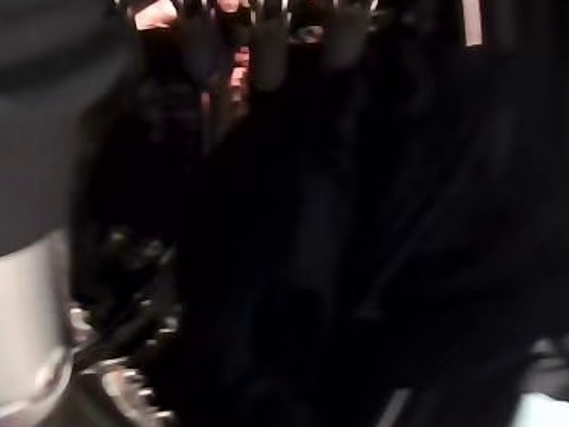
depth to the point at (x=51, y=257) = 76 millimeters
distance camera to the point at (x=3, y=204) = 62 millimeters
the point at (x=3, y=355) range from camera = 80 millimeters
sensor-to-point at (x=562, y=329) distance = 186 millimeters
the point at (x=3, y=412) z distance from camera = 88 millimeters
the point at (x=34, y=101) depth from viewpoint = 55 millimeters
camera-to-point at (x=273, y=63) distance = 151 millimeters
